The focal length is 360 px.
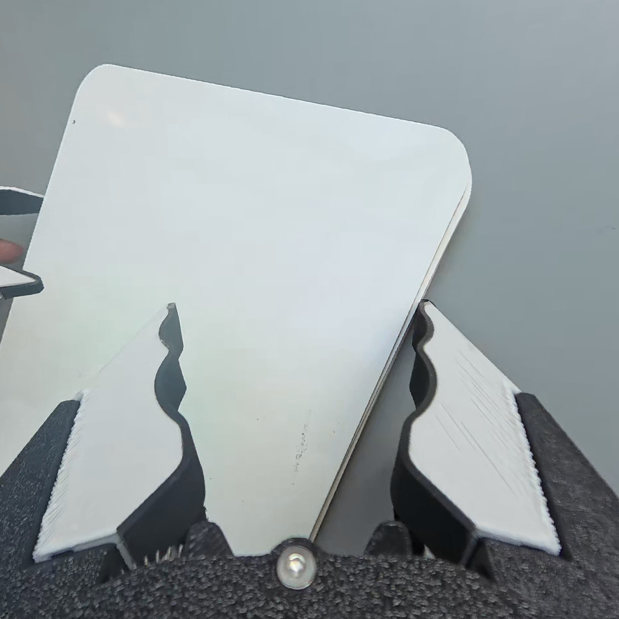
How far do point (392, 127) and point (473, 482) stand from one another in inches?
5.56

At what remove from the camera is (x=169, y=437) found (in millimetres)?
73

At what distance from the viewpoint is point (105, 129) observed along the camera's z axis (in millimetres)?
217

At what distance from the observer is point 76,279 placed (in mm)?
218

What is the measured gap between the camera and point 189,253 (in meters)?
0.189

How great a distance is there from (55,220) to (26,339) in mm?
80

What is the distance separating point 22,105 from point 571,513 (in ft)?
1.188

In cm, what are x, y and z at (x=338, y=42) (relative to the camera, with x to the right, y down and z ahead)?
(1.3, -12.3, 17.7)

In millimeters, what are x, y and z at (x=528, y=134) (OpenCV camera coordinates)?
(84, -66, 145)

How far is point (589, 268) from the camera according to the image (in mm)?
133

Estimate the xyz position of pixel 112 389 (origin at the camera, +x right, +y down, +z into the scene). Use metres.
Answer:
(-0.049, 0.020, 0.086)

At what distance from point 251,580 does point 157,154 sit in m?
0.212

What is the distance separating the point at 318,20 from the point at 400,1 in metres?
0.038

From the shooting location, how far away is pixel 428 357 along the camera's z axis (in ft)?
0.331

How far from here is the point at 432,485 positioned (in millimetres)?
65

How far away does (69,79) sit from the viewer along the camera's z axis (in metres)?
0.243

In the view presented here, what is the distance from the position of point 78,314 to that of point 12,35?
21.8 cm

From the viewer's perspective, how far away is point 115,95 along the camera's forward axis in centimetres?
21.7
